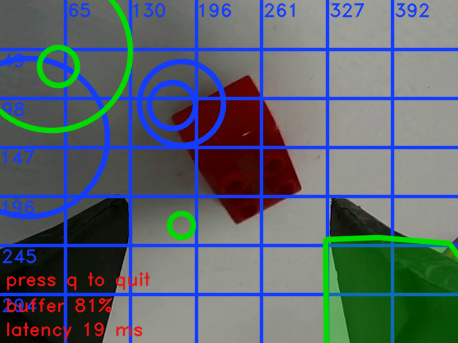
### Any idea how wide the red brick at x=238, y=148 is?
31 millimetres

